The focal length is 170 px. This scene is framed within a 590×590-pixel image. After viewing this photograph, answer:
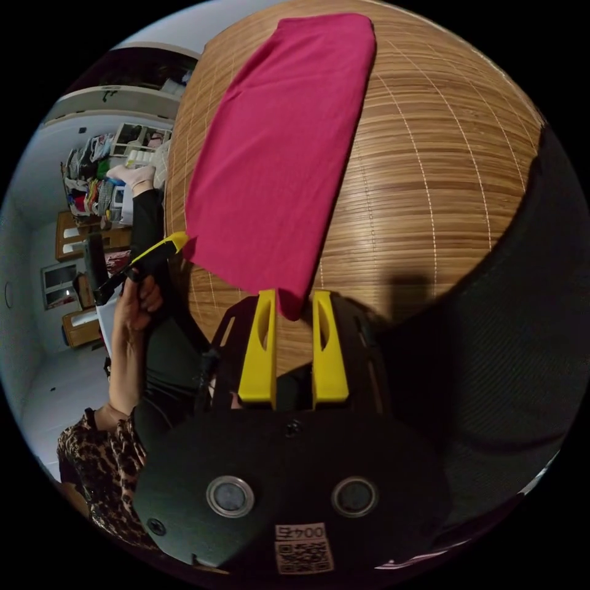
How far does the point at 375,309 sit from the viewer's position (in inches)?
7.44

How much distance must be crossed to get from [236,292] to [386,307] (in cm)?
23.8

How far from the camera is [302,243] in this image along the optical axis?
0.677 feet

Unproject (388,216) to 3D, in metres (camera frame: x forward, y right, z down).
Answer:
(0.157, 0.100, -0.090)

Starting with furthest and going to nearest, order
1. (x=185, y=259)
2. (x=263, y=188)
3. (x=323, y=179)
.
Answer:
1. (x=185, y=259)
2. (x=263, y=188)
3. (x=323, y=179)

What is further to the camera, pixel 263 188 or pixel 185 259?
pixel 185 259

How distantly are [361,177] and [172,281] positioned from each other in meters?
0.519

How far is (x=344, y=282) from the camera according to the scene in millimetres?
200

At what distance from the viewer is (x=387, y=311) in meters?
0.183

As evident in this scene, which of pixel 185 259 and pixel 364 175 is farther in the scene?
pixel 185 259

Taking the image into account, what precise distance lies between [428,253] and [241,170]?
28.5cm

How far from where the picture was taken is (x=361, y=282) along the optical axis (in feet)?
0.624

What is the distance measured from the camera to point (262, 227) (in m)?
0.229

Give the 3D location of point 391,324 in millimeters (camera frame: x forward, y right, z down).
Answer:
(183, 113, 29)

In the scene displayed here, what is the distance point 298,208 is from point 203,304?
0.298m

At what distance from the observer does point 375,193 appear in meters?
0.156

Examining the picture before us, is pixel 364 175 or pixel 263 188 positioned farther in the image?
pixel 263 188

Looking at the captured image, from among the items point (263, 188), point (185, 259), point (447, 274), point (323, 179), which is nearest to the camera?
point (447, 274)

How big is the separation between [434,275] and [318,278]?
139 millimetres

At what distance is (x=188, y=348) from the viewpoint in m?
0.367

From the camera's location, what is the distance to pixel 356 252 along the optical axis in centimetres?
18.4

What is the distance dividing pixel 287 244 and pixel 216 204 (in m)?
0.169

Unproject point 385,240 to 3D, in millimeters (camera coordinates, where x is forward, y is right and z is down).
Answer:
(165, 97, -64)
